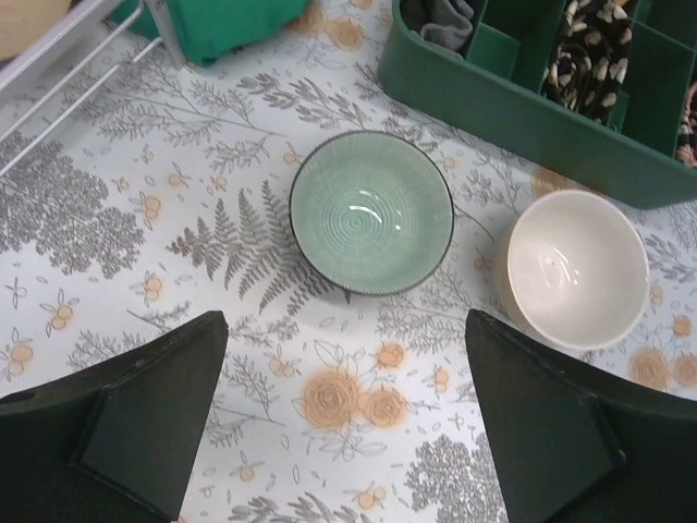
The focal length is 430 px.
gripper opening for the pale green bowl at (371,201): 111 millimeters.
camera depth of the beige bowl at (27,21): 257 millimeters.
